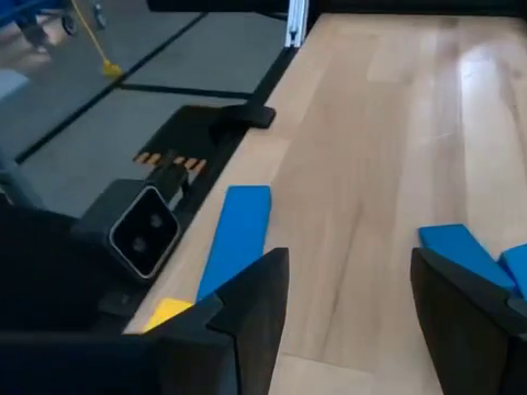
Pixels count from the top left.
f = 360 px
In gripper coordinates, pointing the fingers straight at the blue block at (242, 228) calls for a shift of 6 centimeters left and 4 centimeters down.
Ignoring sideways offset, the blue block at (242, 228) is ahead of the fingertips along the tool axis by 11 centimeters.
